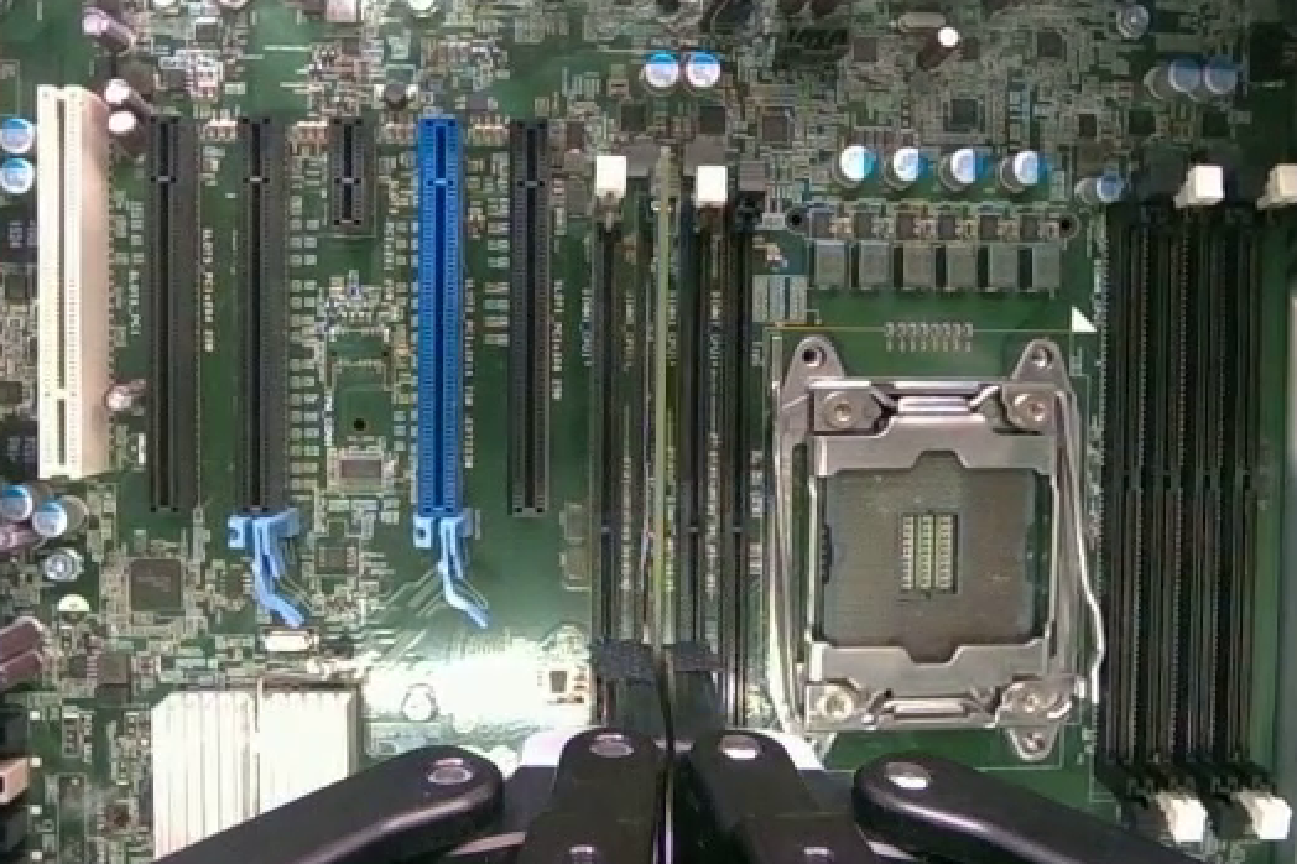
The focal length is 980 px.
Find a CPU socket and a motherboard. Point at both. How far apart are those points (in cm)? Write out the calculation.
CPU socket: pixel (926, 573), depth: about 23.3 cm
Motherboard: pixel (498, 342), depth: about 22.9 cm
Difference across the image: about 11.6 cm
Depth difference = 23.3 - 22.9 = 0.4 cm
Total distance = sqrt(difference across the image^2 + depth difference^2) = sqrt(11.6^2 + 0.4^2) = 11.6 cm
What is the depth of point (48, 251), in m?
0.210
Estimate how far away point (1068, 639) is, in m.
0.236
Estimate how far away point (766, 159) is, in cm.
23.1
